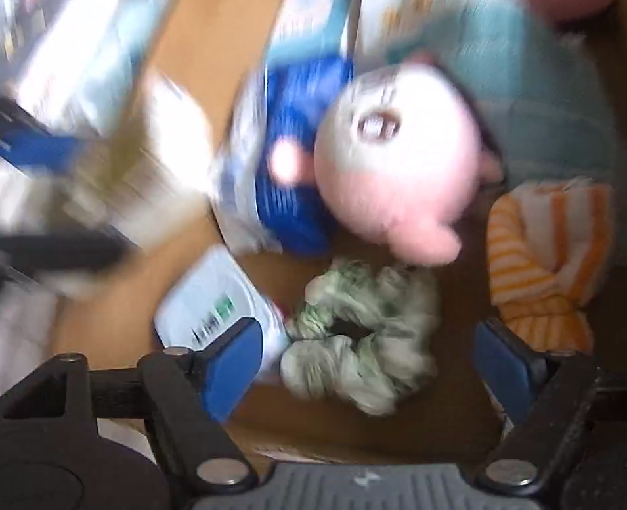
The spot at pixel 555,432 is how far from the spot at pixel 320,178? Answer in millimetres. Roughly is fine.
Looks like 182 millimetres.

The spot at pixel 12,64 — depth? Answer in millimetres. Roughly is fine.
Estimated at 628 millimetres.

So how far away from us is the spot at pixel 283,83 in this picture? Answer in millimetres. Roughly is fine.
I'd estimate 279 millimetres.

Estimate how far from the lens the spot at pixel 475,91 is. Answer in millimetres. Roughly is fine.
It's roughly 202 millimetres from the lens.

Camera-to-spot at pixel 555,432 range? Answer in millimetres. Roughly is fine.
Looks like 64 millimetres.

